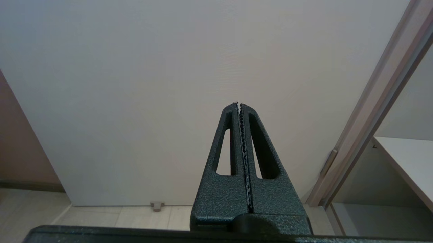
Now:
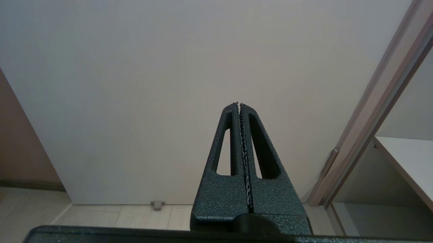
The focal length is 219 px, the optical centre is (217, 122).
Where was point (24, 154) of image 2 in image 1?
[24, 155]
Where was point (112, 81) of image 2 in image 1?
[112, 82]
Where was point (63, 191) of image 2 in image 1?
[63, 192]
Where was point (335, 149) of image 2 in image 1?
[334, 149]
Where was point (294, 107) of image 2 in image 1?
[293, 107]
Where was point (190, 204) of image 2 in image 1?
[189, 205]
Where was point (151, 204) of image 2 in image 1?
[151, 204]
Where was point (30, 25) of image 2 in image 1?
[29, 26]
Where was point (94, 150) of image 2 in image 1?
[94, 151]
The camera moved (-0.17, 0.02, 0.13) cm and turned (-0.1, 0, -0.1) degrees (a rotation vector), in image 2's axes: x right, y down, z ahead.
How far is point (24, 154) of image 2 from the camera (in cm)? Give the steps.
Same point in image 1: (24, 155)
Lens distortion: small
Without the rotation = (24, 155) rotated by (0.1, 0, 0.1) degrees = (24, 154)
Shift in x = 24 − 24 = 0 px, too small to triangulate
Depth ≈ 80.9 cm
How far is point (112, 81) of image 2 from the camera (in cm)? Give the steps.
Same point in image 1: (112, 82)
Lens distortion: small
Without the rotation = (112, 82) rotated by (0.1, 0, 0.1) degrees = (112, 81)
Shift in x = 112 − 112 = 0 px, too small to triangulate
Depth ≈ 54.4 cm
